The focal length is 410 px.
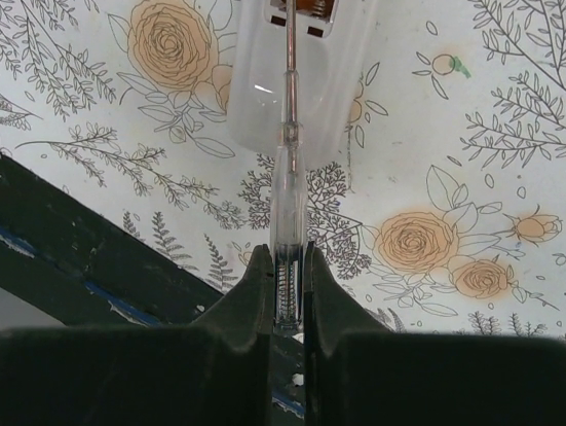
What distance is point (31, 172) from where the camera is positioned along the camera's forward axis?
0.761 feet

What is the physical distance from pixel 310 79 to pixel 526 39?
3.17 inches

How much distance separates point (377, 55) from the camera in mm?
156

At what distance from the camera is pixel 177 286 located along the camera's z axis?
26.3 centimetres

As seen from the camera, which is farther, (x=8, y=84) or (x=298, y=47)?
(x=8, y=84)

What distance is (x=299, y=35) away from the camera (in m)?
0.136

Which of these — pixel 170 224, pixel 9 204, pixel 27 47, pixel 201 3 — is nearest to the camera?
pixel 201 3

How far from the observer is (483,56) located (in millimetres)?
148

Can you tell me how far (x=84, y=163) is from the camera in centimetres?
21.7

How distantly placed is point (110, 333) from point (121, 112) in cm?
18.1

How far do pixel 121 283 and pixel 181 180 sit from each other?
104 millimetres

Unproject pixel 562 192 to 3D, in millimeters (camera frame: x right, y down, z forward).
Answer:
(122, -9, 171)

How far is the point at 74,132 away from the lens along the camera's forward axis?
8.17 inches

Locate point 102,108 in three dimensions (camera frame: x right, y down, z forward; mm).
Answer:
(-87, -50, 196)

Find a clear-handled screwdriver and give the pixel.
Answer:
[288,189]

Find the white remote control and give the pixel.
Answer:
[306,66]

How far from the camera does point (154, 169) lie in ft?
0.689
